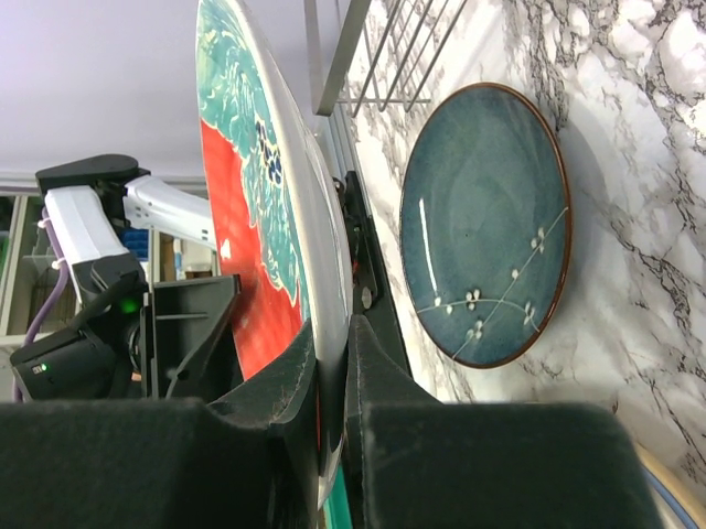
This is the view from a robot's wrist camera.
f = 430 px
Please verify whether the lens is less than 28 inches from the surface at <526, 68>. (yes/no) yes
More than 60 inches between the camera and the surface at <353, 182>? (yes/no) no
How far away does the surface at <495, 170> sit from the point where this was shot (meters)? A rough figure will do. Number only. 0.32
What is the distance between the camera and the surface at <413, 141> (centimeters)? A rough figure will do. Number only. 46
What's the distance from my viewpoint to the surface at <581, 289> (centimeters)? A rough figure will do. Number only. 27
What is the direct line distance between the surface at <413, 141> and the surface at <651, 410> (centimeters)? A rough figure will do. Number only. 33
